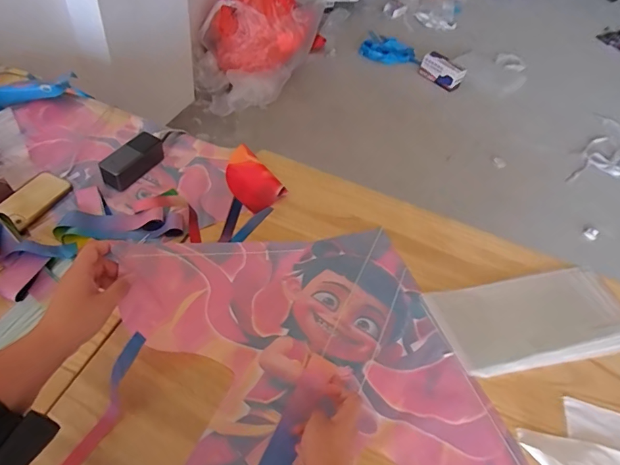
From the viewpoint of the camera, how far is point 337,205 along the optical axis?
846 mm

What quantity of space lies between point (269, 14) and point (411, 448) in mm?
1732

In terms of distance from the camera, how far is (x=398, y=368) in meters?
0.654

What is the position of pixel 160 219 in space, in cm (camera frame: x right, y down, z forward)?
(-27.4, -2.4, 74.2)

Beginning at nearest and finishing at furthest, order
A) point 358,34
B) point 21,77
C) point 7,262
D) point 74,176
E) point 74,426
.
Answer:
point 74,426 → point 7,262 → point 74,176 → point 21,77 → point 358,34

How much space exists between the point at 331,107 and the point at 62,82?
119.1 centimetres

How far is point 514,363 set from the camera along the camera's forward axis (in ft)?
2.227

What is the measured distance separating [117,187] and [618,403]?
0.912m

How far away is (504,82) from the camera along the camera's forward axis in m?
2.216

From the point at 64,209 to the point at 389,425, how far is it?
657 mm

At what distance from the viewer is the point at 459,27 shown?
8.296 feet

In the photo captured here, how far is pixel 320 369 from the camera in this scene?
2.054 feet

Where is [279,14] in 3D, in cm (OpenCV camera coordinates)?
(-13.6, -93.2, 180.4)

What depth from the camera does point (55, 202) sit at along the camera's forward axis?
735 millimetres

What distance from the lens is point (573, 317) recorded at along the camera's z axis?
0.742 m

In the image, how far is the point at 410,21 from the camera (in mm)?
2539

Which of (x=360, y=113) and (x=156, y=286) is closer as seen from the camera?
(x=156, y=286)

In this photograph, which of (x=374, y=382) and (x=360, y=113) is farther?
(x=360, y=113)

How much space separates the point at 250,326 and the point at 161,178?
37.5cm

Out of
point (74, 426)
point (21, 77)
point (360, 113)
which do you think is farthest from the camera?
point (360, 113)

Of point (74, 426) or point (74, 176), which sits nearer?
point (74, 426)

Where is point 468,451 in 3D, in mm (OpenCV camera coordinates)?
(214, 301, 597)

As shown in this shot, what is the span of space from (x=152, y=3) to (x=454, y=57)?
158.9 cm
